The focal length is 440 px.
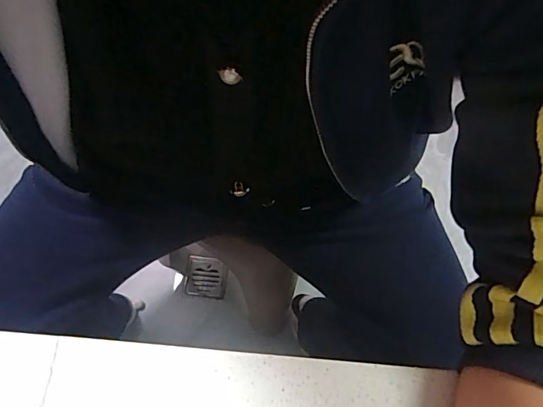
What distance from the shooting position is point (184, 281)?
1043mm

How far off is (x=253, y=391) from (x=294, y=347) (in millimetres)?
783

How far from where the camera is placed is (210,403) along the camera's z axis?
243 millimetres

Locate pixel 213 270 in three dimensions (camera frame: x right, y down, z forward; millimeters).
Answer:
(-143, 166, 1070)

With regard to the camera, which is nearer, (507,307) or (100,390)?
(507,307)

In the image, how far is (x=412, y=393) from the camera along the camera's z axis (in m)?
0.246

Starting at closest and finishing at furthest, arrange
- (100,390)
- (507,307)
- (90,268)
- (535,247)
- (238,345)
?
(535,247) → (507,307) → (100,390) → (90,268) → (238,345)

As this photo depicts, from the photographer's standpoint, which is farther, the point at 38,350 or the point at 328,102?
the point at 328,102

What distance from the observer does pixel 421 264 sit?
54.4cm

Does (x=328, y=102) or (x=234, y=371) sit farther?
(x=328, y=102)

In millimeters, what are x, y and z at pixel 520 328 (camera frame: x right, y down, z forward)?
(121, 61, 211)

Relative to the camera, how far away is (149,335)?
39.01 inches

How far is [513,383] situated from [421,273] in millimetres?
351

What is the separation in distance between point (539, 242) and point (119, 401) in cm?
22.8

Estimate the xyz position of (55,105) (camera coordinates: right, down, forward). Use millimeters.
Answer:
(-120, -54, 242)

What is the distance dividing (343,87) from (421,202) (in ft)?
0.569

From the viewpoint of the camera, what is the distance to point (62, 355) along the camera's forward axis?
249mm

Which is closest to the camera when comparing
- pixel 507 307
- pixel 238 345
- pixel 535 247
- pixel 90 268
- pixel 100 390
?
pixel 535 247

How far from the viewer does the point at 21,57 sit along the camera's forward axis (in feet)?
0.688

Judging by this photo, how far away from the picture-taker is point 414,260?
1.794 feet

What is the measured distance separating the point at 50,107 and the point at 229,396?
189 millimetres

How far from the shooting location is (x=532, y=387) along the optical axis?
0.640ft

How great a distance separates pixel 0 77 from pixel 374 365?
249mm
